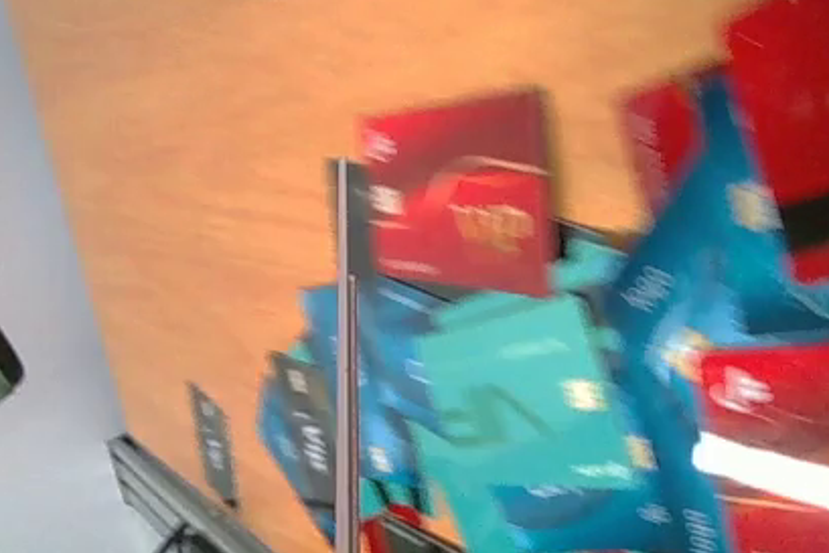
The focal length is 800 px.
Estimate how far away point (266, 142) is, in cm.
33.2
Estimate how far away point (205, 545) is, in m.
0.587
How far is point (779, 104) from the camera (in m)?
0.146
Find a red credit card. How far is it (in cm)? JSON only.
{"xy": [463, 209], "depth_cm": 23.8}
